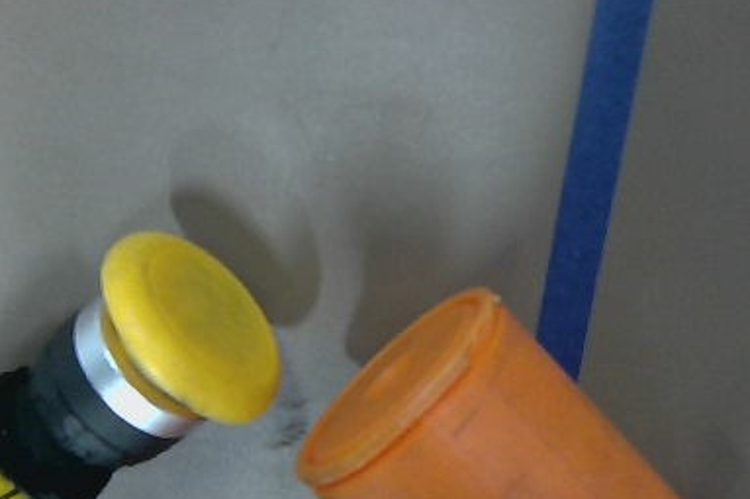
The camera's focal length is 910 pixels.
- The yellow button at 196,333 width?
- about 37 mm
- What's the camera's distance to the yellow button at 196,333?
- about 150 mm
